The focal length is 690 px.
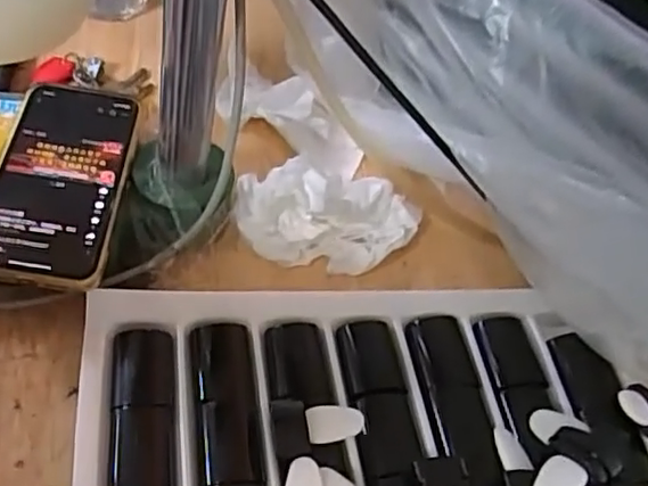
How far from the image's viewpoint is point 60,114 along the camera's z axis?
0.43 meters

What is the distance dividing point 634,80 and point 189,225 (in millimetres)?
247

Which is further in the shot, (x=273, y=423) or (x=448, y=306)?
(x=448, y=306)

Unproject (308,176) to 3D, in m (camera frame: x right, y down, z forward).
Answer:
(-0.011, -0.040, 0.424)

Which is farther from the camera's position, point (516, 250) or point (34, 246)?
point (516, 250)

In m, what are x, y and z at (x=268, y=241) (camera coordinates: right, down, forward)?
(-0.039, 0.000, 0.466)

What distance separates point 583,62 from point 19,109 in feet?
1.10

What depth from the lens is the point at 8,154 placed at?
0.40 metres

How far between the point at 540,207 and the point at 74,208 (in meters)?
0.26

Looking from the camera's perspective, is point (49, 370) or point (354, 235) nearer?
point (49, 370)

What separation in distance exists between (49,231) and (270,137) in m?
0.21

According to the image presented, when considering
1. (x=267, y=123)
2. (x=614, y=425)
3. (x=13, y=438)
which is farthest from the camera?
(x=267, y=123)

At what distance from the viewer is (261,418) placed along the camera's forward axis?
0.36 meters

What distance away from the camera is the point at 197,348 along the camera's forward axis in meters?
0.40

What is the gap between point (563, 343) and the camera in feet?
1.47

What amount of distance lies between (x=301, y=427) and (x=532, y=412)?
137 mm

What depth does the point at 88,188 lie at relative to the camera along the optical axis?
0.40 m

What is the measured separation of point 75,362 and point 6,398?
4.3 cm

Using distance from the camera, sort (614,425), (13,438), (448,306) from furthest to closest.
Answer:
(448,306) → (614,425) → (13,438)

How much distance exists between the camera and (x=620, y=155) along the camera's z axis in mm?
377

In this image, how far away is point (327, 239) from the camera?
1.548 ft

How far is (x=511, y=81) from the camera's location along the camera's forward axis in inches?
16.67

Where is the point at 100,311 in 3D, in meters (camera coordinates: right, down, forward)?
(-0.130, 0.040, 0.387)
